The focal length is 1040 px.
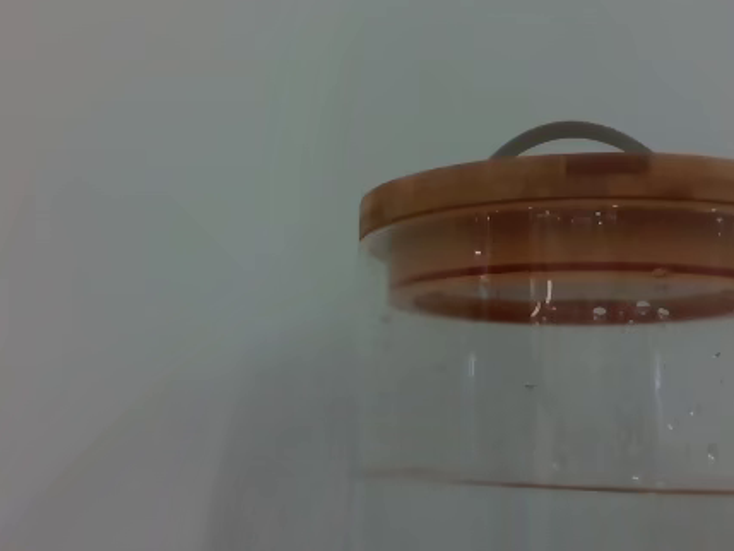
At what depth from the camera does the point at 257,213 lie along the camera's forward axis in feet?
1.451

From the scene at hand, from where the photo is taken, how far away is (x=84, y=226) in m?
0.431

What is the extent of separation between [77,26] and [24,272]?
10.8 centimetres

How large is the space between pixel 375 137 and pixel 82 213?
12.9 cm

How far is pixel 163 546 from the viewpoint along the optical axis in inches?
16.37

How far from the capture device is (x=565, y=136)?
0.469 meters

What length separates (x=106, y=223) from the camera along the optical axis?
0.432 m

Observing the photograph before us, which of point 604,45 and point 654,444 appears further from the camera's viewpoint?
point 604,45

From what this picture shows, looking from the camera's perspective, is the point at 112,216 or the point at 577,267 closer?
the point at 577,267

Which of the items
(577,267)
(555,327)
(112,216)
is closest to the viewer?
(577,267)

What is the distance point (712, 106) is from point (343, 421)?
0.224 metres

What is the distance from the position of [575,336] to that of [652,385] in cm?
3.3

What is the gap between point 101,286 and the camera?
42.8cm

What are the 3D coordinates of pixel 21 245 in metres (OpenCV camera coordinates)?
(-0.141, -0.012, 0.426)

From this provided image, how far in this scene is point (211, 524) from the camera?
420mm

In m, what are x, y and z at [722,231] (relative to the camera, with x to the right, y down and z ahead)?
(0.096, -0.012, 0.285)

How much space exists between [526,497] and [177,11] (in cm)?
25.2

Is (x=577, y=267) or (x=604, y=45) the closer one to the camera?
(x=577, y=267)

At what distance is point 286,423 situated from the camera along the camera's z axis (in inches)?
16.96

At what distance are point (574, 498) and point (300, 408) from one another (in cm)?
12.7

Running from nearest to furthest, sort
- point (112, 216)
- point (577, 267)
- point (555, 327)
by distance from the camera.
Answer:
point (577, 267), point (555, 327), point (112, 216)

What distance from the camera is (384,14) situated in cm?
46.6

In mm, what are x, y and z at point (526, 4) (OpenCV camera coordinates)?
(73, -124, 477)
